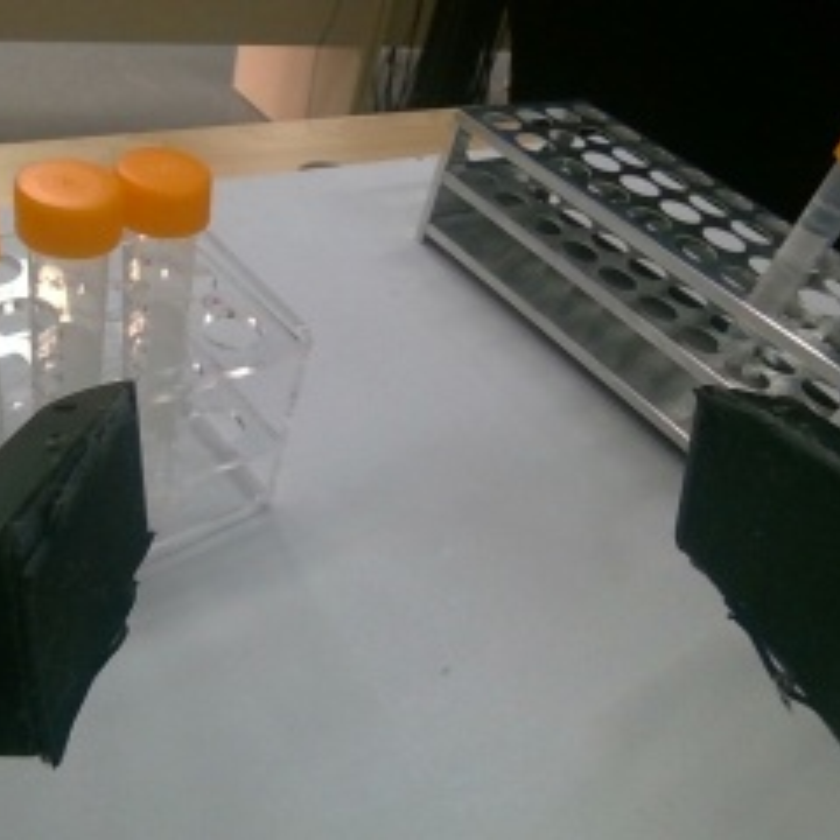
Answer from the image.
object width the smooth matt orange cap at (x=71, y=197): 2.0cm
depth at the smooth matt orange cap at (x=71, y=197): 14.7cm
